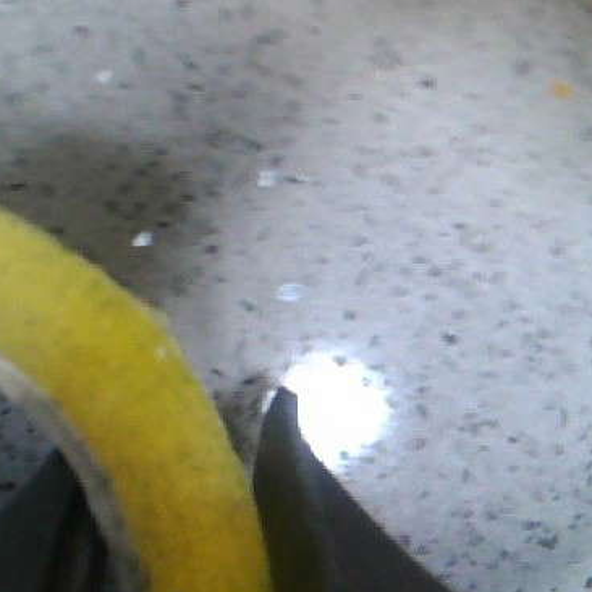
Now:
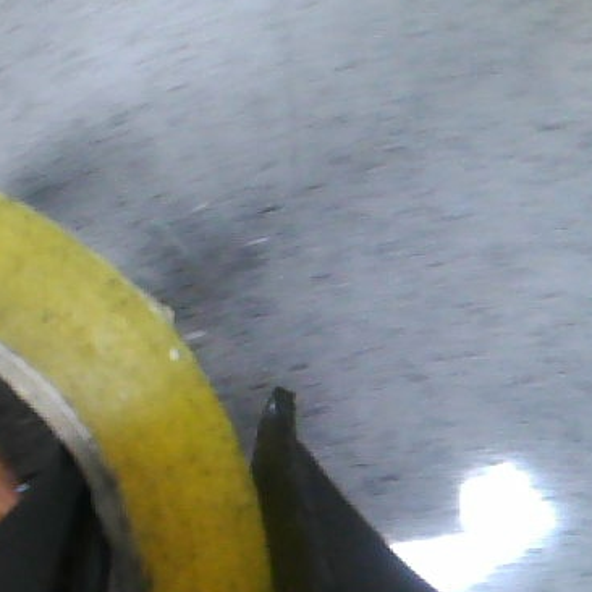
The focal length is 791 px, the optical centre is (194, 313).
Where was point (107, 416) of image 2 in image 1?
moved
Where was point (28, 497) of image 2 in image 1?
on the gripper
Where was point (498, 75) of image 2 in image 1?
out of view
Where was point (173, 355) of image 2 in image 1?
moved
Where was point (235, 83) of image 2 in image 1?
out of view
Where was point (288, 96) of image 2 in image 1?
out of view
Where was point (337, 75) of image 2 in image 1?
out of view
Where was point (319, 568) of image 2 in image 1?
on the gripper
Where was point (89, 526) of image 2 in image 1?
on the gripper
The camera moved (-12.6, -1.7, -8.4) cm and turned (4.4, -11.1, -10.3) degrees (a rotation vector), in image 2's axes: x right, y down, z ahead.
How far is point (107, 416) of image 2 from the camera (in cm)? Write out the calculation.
In image 1: it moved, so can't triangulate
Depth by eye ≈ 9.4 cm
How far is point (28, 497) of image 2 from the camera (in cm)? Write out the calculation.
In image 1: it moves with the camera, so can't triangulate
Depth by eye ≈ 9.6 cm
